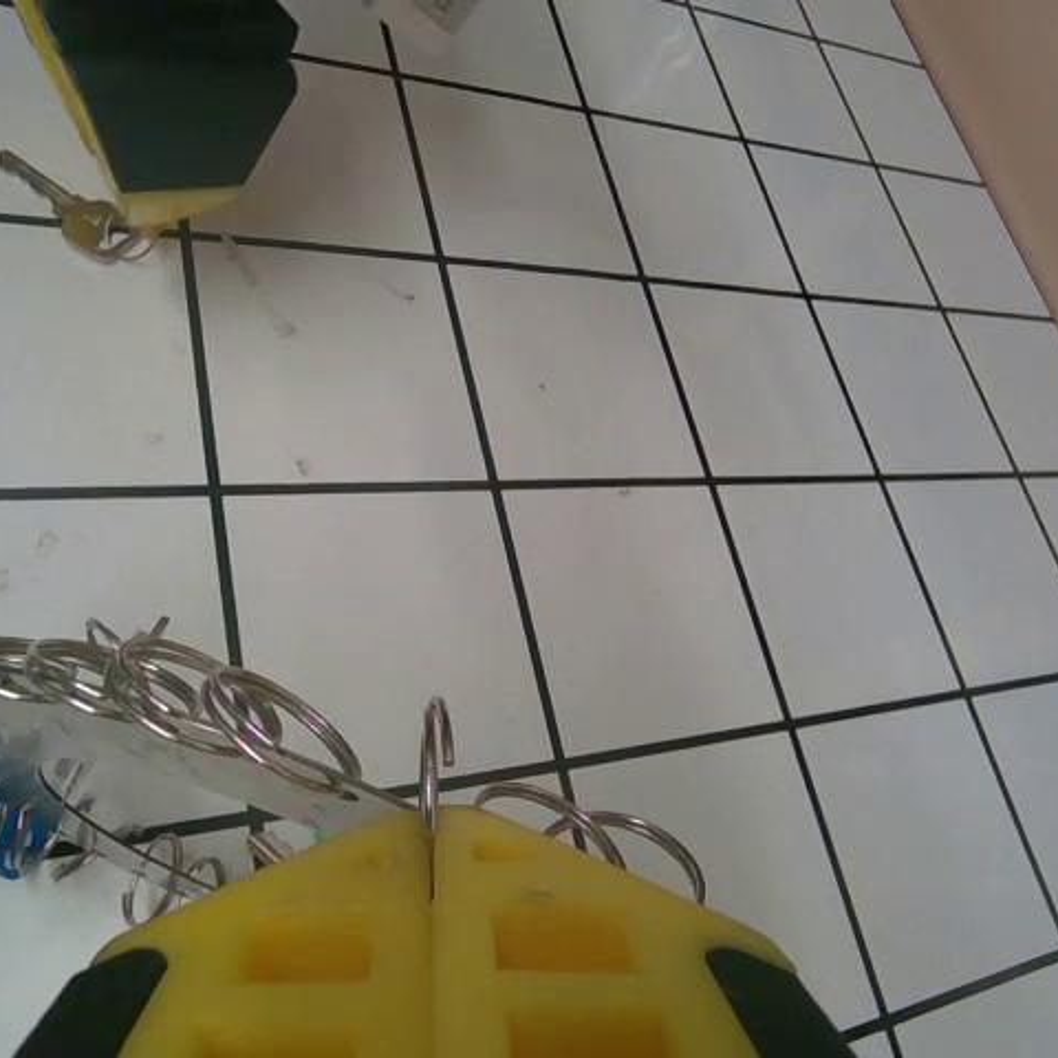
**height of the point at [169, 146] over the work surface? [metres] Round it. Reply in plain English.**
Its height is 0.07 m.

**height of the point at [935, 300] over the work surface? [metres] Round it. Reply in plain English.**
Its height is 0.00 m.

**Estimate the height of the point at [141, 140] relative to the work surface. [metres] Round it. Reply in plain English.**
Its height is 0.07 m.

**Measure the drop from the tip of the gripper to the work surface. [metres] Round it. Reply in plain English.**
I'd estimate 0.16 m.

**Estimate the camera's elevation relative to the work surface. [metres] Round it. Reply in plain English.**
It's 0.25 m up.

